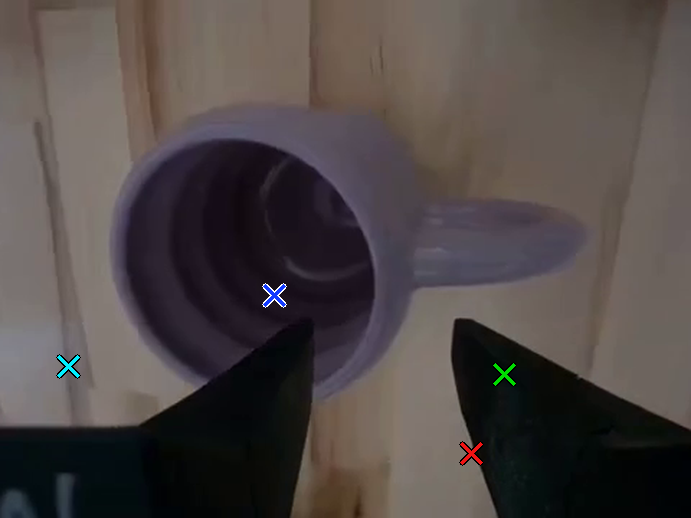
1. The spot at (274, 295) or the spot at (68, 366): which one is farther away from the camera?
The spot at (68, 366).
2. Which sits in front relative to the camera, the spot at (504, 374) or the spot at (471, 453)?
The spot at (504, 374).
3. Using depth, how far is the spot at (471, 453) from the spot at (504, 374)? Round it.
Roughly 20 cm.
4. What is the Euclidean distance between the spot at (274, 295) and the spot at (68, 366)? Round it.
Roughly 17 cm.
